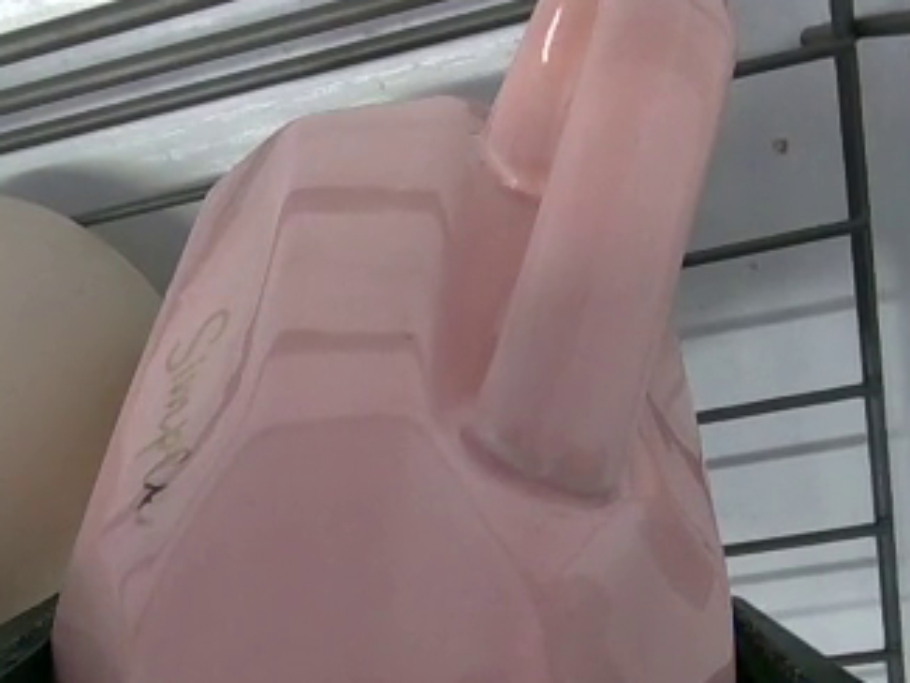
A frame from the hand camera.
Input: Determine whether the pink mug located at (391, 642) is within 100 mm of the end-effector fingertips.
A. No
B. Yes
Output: B.
